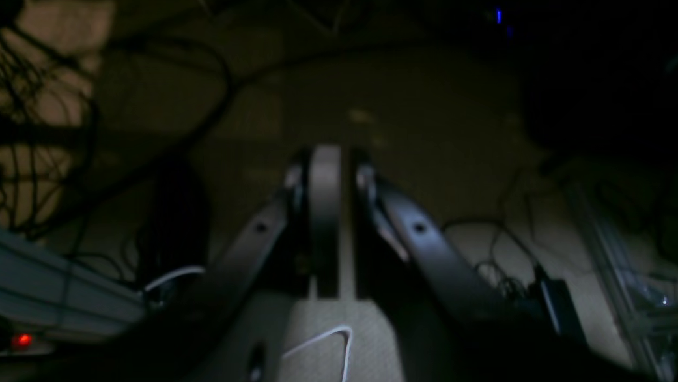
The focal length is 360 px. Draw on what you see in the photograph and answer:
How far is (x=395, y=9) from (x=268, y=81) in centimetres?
38.1

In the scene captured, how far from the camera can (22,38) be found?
681 millimetres

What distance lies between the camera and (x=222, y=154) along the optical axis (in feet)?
2.21

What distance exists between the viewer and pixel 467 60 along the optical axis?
85.2 cm

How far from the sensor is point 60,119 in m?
0.63

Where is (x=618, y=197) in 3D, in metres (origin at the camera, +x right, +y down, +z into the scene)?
(0.590, 0.015, 0.744)

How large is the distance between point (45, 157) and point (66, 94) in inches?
5.18

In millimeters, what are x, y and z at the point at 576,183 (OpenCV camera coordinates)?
(510, -16, 762)

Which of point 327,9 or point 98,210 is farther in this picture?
point 327,9

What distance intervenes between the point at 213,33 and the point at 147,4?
150 millimetres

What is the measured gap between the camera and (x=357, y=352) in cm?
71.3

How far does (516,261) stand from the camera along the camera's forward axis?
689 millimetres

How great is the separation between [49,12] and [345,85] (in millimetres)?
601

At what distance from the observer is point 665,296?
0.68m

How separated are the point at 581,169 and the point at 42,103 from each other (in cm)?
107.0

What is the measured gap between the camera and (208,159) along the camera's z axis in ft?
2.18

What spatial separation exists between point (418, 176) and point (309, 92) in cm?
28.6

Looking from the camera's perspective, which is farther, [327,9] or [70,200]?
[327,9]

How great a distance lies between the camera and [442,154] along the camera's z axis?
0.75 meters

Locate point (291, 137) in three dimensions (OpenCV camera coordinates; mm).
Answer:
(-94, -105, 713)
